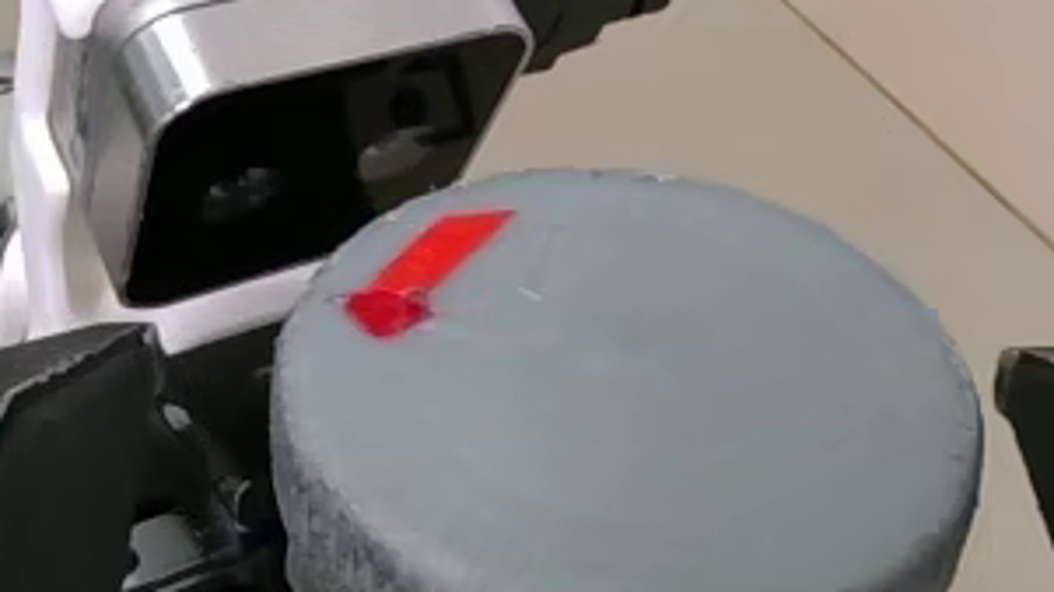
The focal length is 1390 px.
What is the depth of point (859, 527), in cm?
8.9
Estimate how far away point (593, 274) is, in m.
0.11
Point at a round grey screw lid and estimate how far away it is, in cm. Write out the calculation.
Position in the image: (625, 453)
Opposite edges: (274, 451), (978, 451)
Span in the image = 978 - 274 = 704 px
Real span ≈ 4.8 cm
Depth = focal length × real span / span in the image = 1390 × 4.8 / 704 = 9.5 cm
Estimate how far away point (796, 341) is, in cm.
10.0
